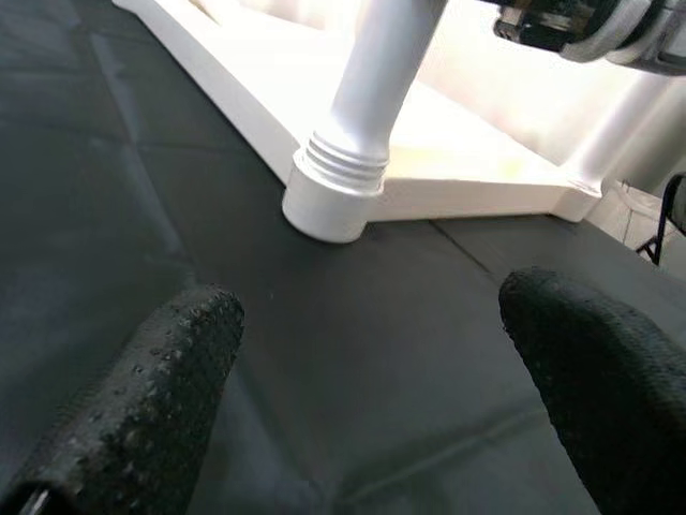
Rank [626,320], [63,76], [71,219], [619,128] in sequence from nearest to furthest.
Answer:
1. [626,320]
2. [71,219]
3. [63,76]
4. [619,128]

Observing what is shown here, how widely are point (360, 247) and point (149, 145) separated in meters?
0.14

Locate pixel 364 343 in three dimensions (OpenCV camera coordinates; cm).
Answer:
(0.7, 3.4, 18.1)

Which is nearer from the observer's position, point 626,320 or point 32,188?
point 626,320

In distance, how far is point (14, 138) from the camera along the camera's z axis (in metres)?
0.21

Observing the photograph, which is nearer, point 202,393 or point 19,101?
point 202,393

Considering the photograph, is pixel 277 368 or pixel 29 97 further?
pixel 29 97

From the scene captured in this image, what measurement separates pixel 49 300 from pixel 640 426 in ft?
0.52

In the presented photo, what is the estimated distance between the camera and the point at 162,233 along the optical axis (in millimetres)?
189

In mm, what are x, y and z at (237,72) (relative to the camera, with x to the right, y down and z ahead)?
(-84, -144, 331)

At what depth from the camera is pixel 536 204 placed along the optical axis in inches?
16.74

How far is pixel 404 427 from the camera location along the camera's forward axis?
152mm

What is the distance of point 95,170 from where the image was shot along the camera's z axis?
211 millimetres

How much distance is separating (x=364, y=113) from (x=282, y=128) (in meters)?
0.08

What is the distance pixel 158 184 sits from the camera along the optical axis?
0.22 metres

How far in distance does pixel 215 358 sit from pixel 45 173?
148mm

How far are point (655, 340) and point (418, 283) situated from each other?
0.571ft

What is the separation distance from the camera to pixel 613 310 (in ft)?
0.23

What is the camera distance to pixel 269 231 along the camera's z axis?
0.22m

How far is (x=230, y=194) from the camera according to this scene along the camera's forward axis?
23.9 centimetres

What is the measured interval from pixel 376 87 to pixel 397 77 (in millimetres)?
11

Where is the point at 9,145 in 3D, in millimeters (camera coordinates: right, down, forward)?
(-156, -54, 200)

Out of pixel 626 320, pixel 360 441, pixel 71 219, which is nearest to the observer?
pixel 626 320
